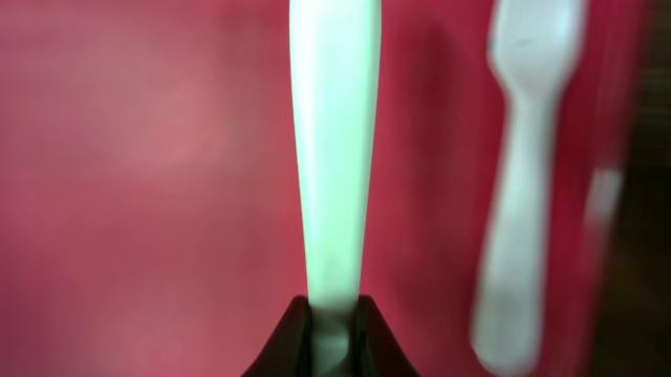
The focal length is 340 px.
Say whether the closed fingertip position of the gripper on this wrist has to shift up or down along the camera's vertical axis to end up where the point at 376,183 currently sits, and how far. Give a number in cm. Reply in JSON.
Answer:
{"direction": "up", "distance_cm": 3.6}

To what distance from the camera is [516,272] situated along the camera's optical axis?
0.422 feet

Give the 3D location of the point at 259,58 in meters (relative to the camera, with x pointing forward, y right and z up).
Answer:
(0.133, -0.028, 0.051)

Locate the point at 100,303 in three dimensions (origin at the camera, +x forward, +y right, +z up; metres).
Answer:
(0.160, -0.111, -0.055)

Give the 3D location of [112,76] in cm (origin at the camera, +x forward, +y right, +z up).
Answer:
(14.2, -9.2, 4.6)

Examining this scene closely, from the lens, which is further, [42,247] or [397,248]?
[42,247]

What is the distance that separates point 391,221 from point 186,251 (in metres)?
0.091

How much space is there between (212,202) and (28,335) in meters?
0.124

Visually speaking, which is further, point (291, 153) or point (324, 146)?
point (291, 153)

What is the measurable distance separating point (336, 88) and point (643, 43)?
120 millimetres

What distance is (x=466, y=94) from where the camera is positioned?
126 mm

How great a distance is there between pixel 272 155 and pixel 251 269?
0.167ft

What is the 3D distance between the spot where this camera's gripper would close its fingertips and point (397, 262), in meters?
0.052

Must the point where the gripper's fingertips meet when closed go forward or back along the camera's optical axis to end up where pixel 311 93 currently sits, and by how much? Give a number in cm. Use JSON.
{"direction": "back", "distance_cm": 2.6}

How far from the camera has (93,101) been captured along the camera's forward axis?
0.473 ft

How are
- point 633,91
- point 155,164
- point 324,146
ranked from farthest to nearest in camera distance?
point 155,164
point 633,91
point 324,146

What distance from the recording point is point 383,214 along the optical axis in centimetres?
13.7

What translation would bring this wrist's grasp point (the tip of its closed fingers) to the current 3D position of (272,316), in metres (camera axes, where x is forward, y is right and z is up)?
(0.056, -0.026, -0.023)

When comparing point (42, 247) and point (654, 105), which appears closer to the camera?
point (654, 105)

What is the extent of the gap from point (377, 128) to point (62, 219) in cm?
14.9

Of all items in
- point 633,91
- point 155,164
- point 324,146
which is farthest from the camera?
point 155,164

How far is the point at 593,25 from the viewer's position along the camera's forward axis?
0.113 meters

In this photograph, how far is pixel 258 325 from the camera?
0.152m

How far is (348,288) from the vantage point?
0.272ft

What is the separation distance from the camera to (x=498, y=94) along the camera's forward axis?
0.124 metres

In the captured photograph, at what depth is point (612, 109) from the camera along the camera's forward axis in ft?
0.391

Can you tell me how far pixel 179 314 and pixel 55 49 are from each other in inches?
5.00
